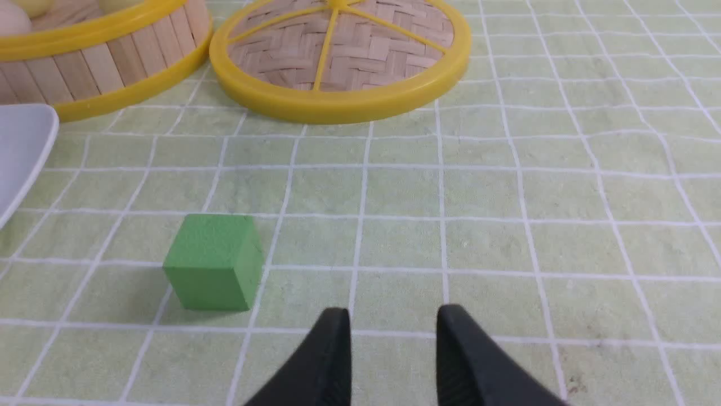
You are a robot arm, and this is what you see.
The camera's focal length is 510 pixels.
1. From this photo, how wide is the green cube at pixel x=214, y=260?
5.0 cm.
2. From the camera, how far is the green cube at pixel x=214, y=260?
24.1 cm.
